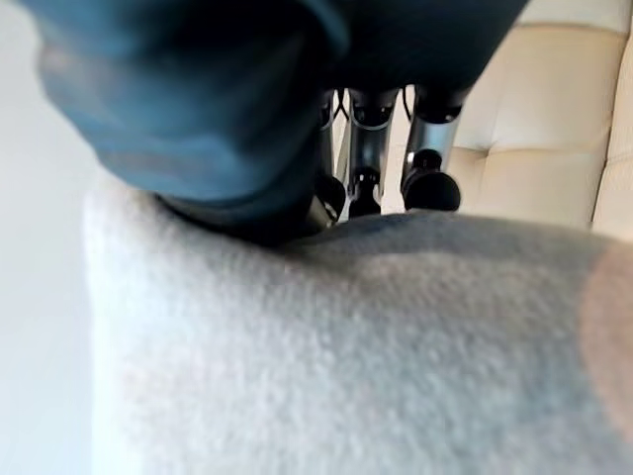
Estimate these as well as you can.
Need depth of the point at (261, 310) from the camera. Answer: 0.065 meters
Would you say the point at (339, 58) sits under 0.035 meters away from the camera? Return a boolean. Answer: False
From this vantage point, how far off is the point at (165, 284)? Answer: 0.065 meters
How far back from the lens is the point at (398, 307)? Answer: 0.065 meters
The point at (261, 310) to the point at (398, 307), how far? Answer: 0.028 meters
